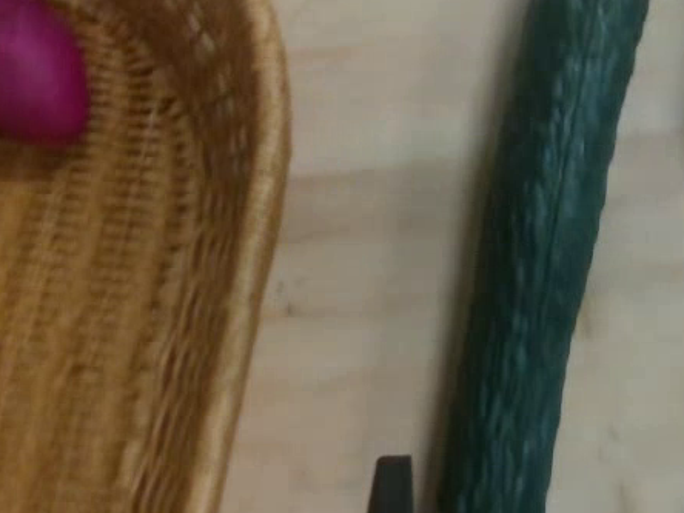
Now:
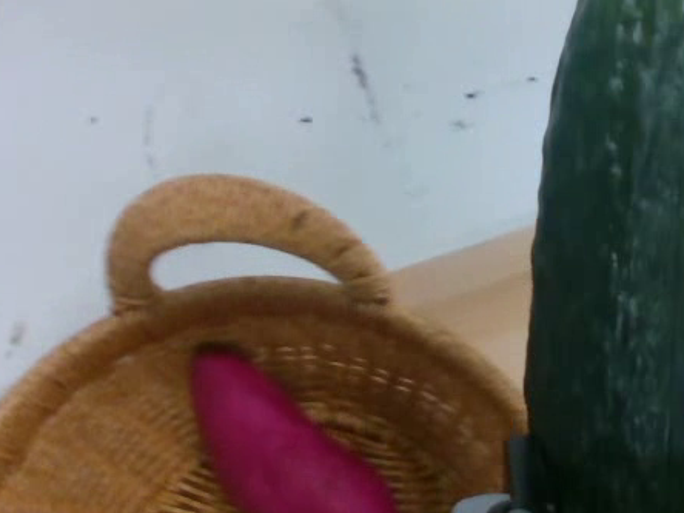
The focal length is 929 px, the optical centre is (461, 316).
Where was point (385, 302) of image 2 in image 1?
out of view
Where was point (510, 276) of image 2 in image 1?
out of view
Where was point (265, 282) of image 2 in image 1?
out of view
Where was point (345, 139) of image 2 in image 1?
out of view
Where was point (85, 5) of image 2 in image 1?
out of view
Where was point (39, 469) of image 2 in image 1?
out of view
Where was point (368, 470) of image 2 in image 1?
[60, 25]
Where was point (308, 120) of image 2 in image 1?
out of view
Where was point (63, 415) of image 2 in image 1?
out of view
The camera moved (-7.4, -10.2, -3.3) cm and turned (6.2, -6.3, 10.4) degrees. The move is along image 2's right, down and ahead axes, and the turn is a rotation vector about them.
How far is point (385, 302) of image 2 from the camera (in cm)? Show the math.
Same point in image 1: out of view, so can't triangulate
Depth by eye ≈ 34.0 cm
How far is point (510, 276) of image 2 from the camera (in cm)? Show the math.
Same point in image 1: out of view, so can't triangulate
Depth by eye ≈ 41.5 cm
